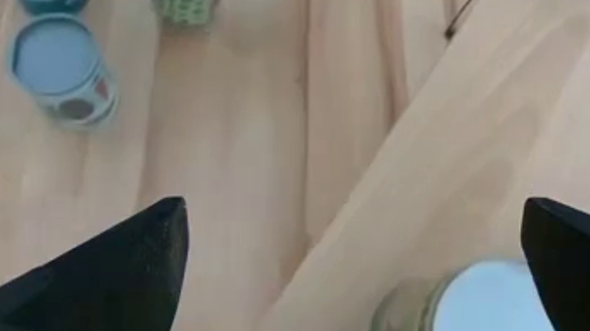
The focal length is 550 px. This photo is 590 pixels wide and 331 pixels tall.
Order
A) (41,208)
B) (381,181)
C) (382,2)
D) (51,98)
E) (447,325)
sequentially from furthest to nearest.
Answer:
1. (382,2)
2. (41,208)
3. (51,98)
4. (381,181)
5. (447,325)

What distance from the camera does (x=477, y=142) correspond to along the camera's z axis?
343 mm

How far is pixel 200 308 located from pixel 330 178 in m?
0.149

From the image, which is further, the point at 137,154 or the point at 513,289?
the point at 137,154

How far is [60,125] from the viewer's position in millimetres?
456

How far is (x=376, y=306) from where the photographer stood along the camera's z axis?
1.008ft

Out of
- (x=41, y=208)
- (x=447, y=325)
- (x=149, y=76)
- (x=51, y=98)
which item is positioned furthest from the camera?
(x=149, y=76)

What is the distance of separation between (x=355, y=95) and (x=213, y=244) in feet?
0.599

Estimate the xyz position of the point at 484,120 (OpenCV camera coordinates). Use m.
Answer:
(0.121, -0.029, 0.348)

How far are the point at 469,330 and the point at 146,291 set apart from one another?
0.161m

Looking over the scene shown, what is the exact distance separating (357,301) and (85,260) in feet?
0.801

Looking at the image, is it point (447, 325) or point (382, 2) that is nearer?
point (447, 325)

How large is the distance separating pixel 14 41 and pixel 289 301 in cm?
27.3

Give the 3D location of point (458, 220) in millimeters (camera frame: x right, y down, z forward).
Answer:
(97, 32, 326)

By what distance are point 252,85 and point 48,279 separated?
0.430 metres

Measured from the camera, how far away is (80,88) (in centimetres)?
39.8

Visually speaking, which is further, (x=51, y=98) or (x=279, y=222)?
(x=279, y=222)

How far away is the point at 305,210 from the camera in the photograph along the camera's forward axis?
46.7cm

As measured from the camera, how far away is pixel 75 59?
40.1 centimetres

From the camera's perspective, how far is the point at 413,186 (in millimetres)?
329

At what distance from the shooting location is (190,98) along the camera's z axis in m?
0.484

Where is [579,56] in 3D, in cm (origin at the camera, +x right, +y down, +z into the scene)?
(19.8, -7.6, 37.1)

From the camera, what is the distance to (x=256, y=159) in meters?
0.475
